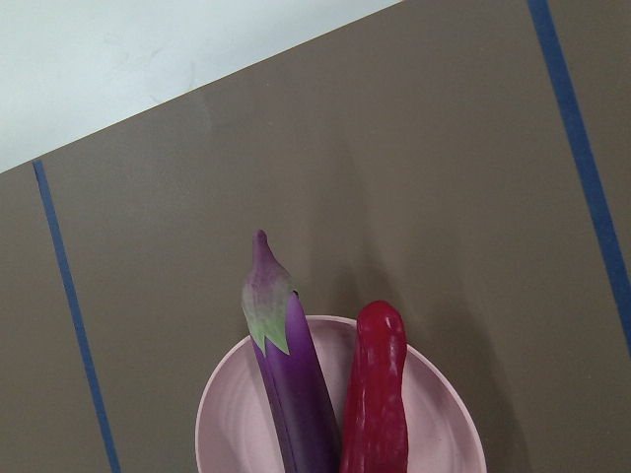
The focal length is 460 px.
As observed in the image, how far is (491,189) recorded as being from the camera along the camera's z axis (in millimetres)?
291

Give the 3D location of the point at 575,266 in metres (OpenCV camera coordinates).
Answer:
(0.158, 0.017, 0.278)

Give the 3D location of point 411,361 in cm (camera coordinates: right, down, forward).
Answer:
(6.2, 7.9, 29.4)

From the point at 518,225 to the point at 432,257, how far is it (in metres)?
0.056

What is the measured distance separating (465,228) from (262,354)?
151 millimetres

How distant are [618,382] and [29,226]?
1.546ft

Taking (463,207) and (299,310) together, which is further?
(463,207)

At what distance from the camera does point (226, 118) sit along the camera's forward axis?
0.343 meters

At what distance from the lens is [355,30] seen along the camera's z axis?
31.0cm

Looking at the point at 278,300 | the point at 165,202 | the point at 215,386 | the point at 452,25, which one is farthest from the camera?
the point at 165,202

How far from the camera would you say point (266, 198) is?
13.31 inches

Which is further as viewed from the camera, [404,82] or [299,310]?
[404,82]

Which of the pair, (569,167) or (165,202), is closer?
(569,167)

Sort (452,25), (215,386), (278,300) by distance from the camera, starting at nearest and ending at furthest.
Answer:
(278,300), (452,25), (215,386)

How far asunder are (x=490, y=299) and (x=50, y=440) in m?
0.405

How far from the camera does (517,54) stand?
281 mm

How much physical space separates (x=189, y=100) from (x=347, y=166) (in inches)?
5.34

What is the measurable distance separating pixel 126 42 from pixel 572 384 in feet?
1.653

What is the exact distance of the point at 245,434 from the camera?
34.9 centimetres

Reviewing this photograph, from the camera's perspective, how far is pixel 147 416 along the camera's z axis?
0.384 metres

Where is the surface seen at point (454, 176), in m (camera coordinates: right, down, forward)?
(0.090, -0.040, 0.297)

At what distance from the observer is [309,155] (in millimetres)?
326

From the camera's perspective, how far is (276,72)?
32.9 centimetres
